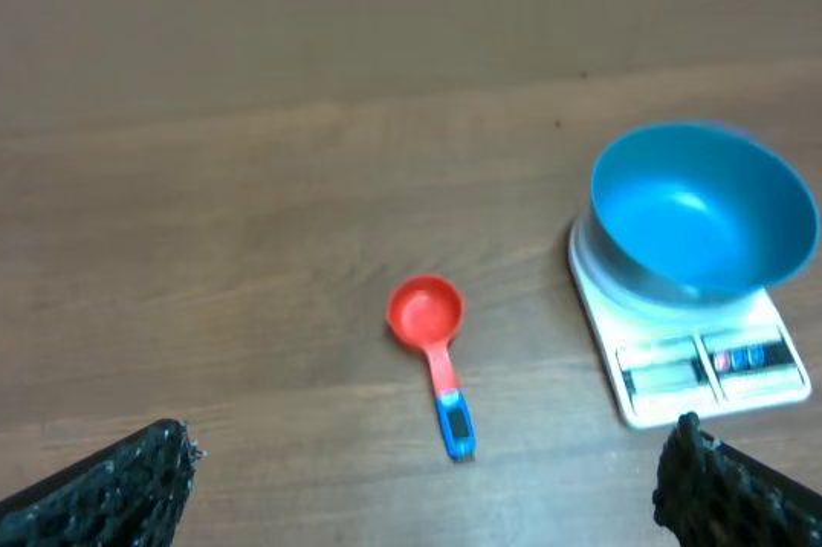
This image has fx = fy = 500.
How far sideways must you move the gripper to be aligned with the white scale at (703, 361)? I'd say 0.22m to the right.
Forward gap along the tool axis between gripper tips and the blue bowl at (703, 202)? 0.36m along the approach axis.
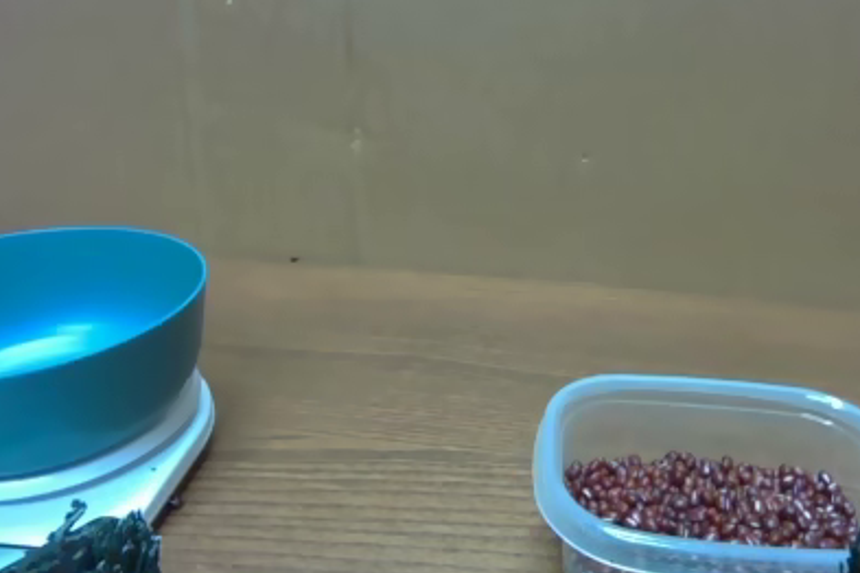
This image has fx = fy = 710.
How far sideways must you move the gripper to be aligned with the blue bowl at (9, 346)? I'd say 0.28m to the left.
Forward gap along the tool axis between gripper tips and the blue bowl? 0.27m along the approach axis.
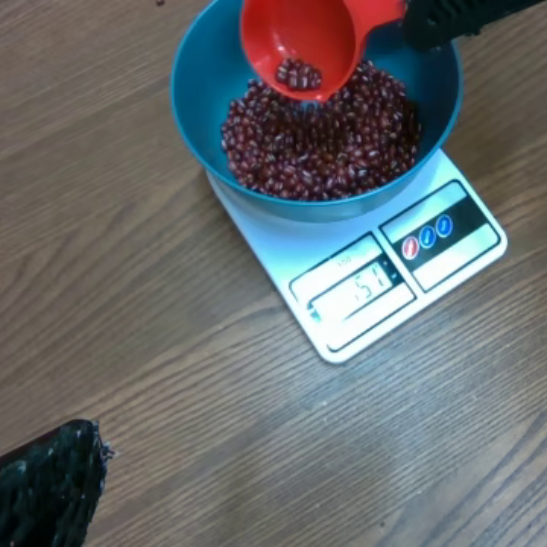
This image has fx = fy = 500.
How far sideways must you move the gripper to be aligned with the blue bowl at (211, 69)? I'd say 0.08m to the left.
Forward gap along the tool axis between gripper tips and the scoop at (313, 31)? 0.21m along the approach axis.
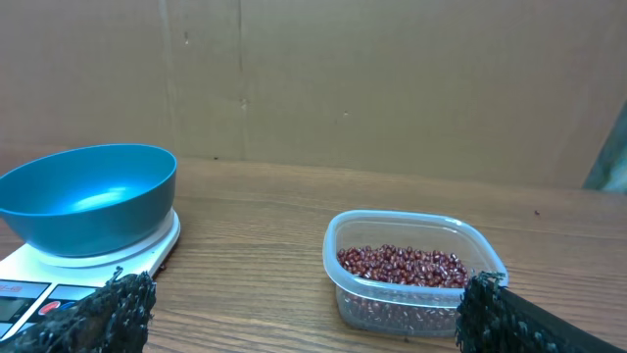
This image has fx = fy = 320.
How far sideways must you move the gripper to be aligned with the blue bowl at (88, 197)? I'd say 0.28m to the left.
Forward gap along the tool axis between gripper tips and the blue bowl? 0.27m along the approach axis.
